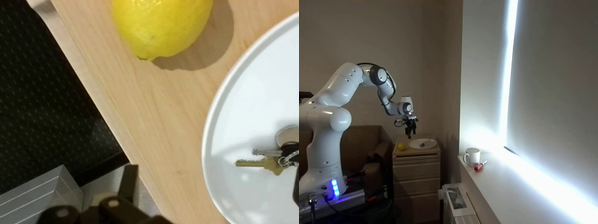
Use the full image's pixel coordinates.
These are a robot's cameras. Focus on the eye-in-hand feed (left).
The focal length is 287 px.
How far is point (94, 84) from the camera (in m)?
0.27
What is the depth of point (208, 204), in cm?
31.9
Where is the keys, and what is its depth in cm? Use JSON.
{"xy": [276, 153], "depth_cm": 28.5}
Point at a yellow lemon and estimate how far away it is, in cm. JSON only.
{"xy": [163, 25], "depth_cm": 18.7}
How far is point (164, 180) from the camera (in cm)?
29.8
